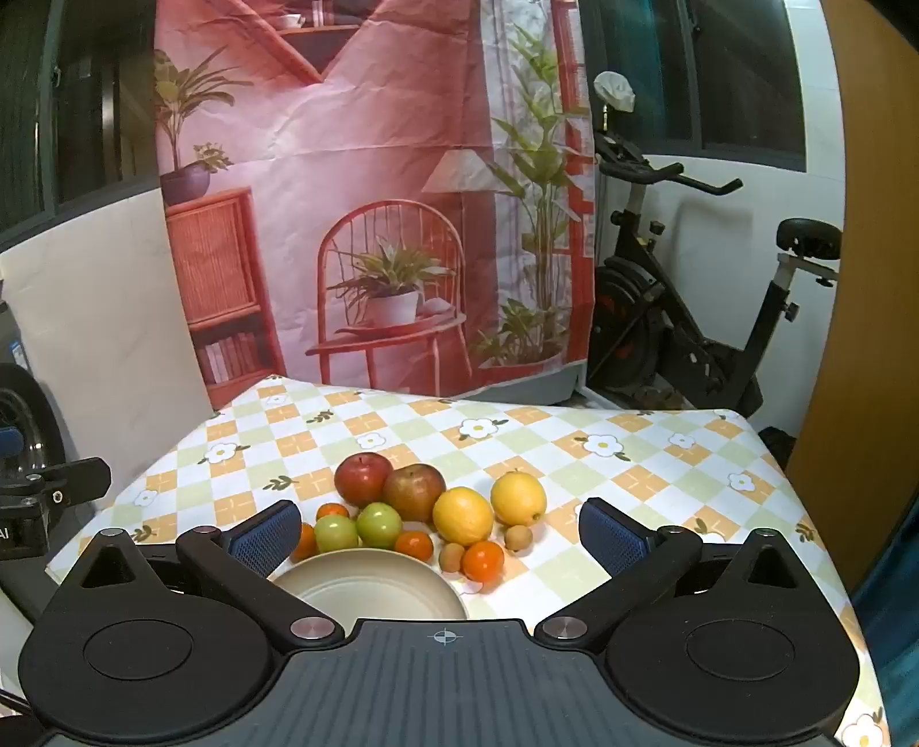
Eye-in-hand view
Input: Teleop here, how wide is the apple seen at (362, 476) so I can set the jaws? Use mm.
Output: 56 mm.
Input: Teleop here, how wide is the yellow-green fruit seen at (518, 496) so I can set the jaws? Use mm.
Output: 56 mm.
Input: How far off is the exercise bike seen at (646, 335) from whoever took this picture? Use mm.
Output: 1334 mm.
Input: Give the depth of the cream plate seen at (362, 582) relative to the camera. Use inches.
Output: 14.9 in.
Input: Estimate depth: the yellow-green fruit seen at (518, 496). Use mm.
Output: 417 mm.
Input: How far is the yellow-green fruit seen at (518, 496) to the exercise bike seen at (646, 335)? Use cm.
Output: 115.5 cm.
